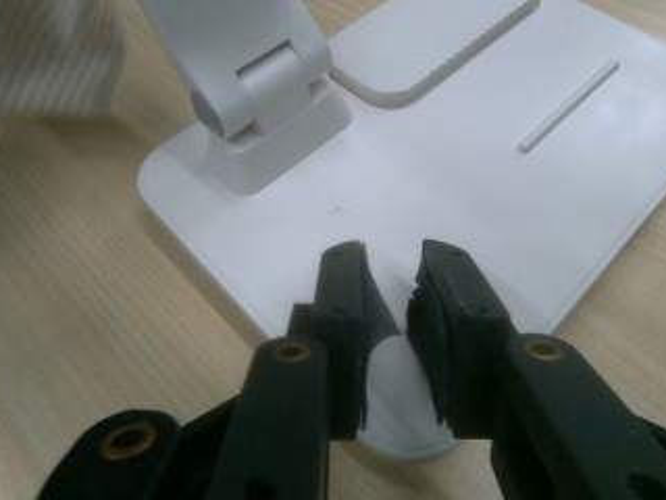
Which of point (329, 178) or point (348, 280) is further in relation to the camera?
point (329, 178)

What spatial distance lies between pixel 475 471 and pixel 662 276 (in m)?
0.079

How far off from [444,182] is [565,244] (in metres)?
0.037

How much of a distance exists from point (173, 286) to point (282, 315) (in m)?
0.044

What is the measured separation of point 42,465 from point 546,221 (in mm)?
147

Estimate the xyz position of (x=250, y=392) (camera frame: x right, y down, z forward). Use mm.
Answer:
(-10, 18, 57)

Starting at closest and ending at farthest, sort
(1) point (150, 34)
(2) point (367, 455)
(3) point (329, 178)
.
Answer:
(2) point (367, 455) < (3) point (329, 178) < (1) point (150, 34)

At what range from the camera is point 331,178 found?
136mm

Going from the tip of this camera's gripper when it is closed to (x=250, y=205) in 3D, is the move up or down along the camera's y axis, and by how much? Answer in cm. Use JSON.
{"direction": "up", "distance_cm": 2.0}

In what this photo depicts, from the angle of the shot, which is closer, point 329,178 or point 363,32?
point 329,178

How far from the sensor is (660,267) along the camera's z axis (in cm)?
12.8

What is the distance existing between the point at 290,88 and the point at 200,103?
0.079 feet

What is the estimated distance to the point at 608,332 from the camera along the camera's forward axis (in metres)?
0.120

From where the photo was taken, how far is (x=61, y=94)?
0.156 meters

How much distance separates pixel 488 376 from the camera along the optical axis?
0.070 meters

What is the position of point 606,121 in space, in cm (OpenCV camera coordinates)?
(8.7, -4.1, 13.9)

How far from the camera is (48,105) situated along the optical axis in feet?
0.511

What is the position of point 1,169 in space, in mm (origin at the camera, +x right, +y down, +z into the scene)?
(-125, -30, 175)

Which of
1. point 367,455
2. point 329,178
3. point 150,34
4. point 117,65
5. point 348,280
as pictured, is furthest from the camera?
point 150,34

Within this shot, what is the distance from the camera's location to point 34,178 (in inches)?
6.71

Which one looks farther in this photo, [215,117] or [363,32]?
[363,32]

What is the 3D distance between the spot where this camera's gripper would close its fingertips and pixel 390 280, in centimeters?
0.7

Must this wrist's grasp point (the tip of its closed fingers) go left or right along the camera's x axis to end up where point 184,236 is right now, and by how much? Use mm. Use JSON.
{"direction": "left", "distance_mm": 55}

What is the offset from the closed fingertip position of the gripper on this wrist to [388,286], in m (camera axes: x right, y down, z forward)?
(0.001, 0.003, 0.003)

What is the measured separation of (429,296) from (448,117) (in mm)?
81

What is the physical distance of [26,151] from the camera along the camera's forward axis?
179 millimetres

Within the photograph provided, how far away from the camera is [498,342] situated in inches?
2.76
